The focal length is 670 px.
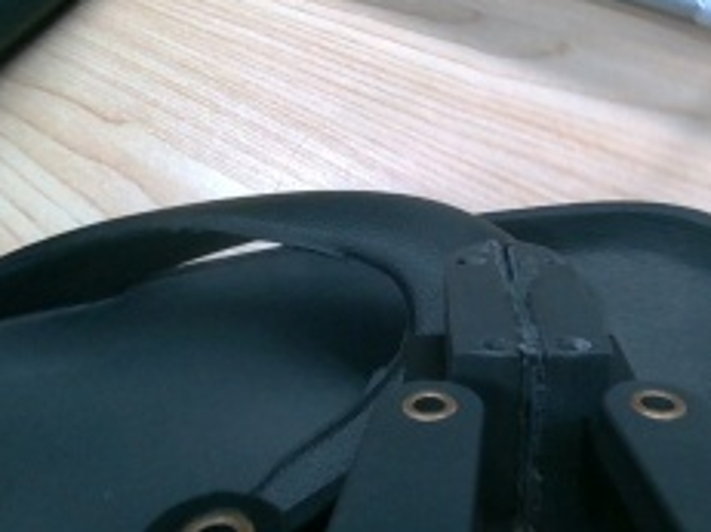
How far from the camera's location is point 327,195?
189mm

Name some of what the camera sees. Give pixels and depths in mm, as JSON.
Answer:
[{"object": "strap", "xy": [260, 226], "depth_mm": 185}]

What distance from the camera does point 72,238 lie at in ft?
0.67

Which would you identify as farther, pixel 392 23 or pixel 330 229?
pixel 392 23

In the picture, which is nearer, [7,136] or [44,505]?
[44,505]

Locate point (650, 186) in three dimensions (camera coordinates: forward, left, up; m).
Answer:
(0.181, -0.084, 0.023)

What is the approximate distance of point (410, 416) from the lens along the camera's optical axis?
0.07 metres

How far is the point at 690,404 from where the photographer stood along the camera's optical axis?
0.223ft

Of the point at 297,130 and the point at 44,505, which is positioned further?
the point at 297,130

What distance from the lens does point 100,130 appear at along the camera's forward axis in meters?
0.24

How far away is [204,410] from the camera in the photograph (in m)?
0.18

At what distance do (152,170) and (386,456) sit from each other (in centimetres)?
18.3

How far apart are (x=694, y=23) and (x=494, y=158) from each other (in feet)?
0.27

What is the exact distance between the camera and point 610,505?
7.0cm

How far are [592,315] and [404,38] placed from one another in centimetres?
17.0

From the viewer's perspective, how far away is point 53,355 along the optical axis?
0.656 ft

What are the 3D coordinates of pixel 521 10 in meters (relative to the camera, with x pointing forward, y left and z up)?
(0.224, -0.057, 0.088)

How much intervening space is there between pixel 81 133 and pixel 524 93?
0.496 feet
